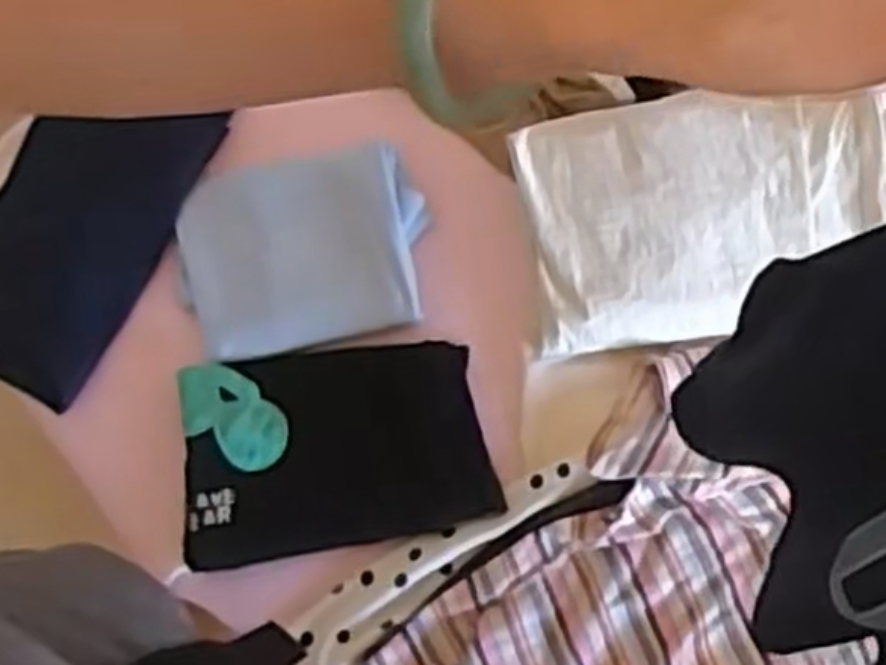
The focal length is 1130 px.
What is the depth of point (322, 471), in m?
0.910
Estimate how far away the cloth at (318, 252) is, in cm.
96.4
